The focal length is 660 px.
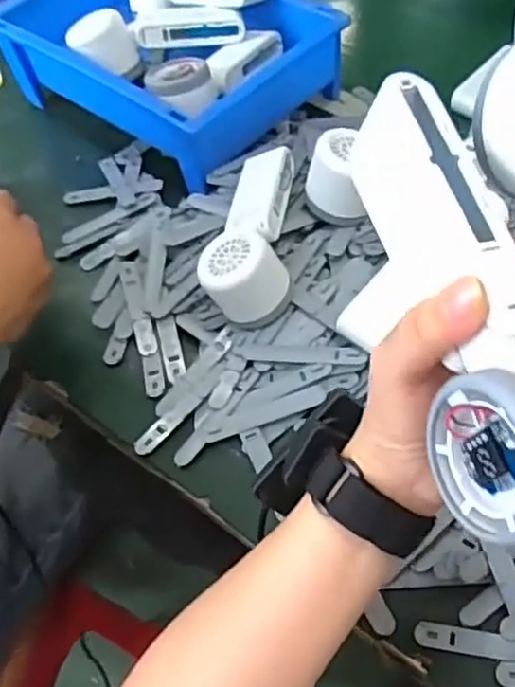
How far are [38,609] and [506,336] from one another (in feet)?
2.043

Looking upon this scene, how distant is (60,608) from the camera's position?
0.738 meters

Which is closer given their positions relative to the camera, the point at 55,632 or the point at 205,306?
the point at 205,306

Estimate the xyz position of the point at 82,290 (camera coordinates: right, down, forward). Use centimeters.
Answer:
(-15.2, -4.1, 62.1)

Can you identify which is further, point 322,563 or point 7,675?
point 7,675

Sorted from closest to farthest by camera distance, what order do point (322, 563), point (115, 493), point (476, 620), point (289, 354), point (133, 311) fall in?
point (322, 563), point (476, 620), point (289, 354), point (133, 311), point (115, 493)

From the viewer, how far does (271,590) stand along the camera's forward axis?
0.925 ft

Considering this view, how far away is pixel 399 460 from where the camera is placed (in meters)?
0.271

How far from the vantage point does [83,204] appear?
0.704 meters

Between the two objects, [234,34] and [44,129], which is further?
[44,129]

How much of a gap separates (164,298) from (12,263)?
0.385ft

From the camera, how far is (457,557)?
39.5 centimetres

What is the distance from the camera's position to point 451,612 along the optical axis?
0.384 m

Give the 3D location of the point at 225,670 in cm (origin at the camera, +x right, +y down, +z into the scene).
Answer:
(-1.5, 14.4, 27.6)

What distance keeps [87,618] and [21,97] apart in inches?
24.24

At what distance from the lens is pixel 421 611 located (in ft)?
1.275

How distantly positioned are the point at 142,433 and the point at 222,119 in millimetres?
301

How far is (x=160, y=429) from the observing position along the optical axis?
50.2 centimetres

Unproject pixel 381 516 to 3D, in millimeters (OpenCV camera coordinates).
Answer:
(53, 75, 275)

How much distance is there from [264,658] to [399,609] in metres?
0.144

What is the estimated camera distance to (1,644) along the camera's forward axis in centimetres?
61.6

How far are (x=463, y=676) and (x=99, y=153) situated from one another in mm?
627

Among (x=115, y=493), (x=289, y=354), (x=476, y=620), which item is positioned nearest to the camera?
(x=476, y=620)
